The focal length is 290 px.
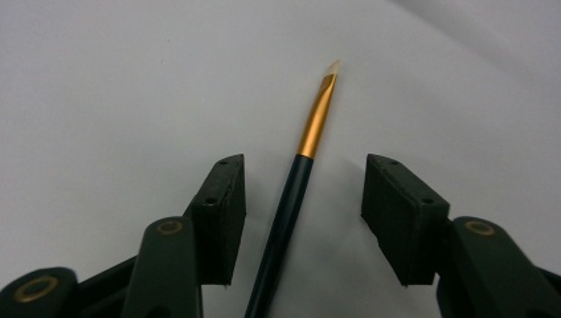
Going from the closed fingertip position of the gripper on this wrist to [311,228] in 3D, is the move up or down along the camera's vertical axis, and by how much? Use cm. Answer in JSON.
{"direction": "down", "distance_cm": 2.0}

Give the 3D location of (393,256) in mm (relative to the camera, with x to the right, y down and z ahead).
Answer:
(31, 26, 77)

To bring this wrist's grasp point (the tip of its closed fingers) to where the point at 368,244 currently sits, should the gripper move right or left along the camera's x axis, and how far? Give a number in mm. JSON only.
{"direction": "right", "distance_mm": 25}

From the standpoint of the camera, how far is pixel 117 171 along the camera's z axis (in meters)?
0.111

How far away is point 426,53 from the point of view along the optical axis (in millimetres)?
123

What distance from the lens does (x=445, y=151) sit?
11.5 centimetres

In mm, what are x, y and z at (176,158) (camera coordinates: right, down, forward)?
(-40, 0, 112)

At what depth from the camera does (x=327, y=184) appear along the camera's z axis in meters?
0.112

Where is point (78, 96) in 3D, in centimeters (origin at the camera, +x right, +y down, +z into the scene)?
(-8.2, -2.5, 11.6)

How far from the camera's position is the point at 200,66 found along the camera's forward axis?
119 millimetres

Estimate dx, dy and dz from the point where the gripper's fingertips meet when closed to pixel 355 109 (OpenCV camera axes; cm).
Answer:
(2.2, -2.7, 0.5)

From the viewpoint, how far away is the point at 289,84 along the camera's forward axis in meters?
0.119

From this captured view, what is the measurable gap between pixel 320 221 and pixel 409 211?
4.5 centimetres

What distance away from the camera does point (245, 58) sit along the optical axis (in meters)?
0.120

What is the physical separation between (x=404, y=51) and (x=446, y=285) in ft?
0.314

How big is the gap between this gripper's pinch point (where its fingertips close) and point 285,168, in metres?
0.007

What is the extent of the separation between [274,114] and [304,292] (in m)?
0.068

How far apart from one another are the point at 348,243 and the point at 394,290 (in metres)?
0.024

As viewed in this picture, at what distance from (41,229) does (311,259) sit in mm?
101

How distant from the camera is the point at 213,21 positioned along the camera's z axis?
123 mm

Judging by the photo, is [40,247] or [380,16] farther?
[380,16]

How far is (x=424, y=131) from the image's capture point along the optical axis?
11.6 centimetres

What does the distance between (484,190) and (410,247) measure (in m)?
0.067

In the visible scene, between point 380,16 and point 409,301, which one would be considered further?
point 380,16
